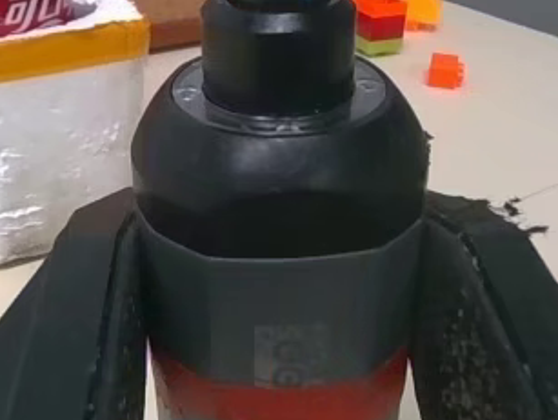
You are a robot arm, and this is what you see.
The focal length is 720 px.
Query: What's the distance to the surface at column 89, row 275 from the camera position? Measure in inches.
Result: 2.9 inches.
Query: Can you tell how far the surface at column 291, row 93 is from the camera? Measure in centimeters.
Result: 7.5 centimeters.
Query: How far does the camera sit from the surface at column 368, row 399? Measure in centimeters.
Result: 9.0 centimeters.
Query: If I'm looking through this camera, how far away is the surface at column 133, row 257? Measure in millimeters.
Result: 83 millimeters.
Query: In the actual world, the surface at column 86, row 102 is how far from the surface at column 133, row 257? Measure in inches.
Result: 8.4 inches.
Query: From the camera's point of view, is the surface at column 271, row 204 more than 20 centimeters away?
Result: No.
